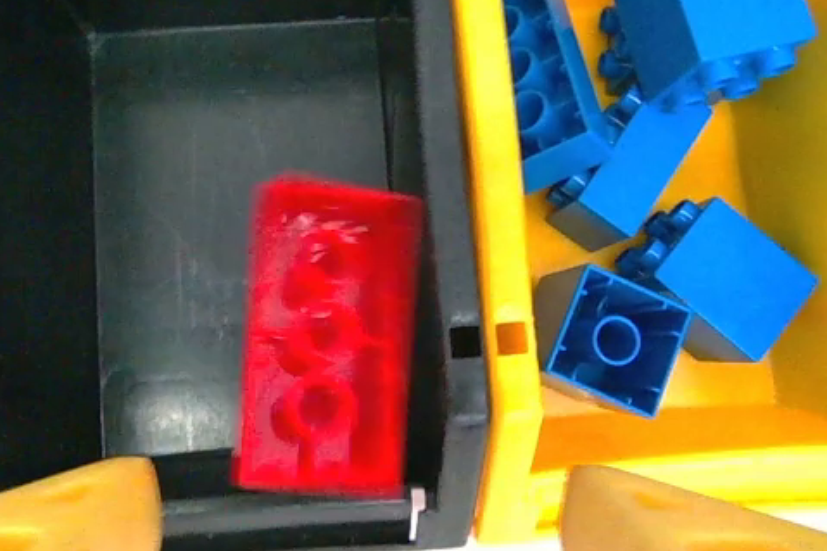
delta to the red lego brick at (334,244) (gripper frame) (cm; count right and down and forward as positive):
(-1, +0, +8)
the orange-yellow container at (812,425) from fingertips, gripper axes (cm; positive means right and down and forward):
(+13, +6, +8)
